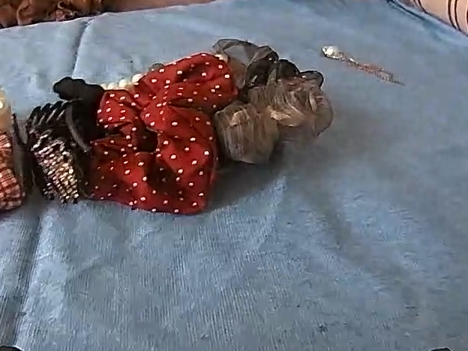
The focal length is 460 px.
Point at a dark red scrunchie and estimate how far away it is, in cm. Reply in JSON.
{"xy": [156, 163], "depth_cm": 22.8}
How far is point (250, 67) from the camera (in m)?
0.27
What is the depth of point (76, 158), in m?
0.22
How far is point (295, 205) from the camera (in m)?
0.24
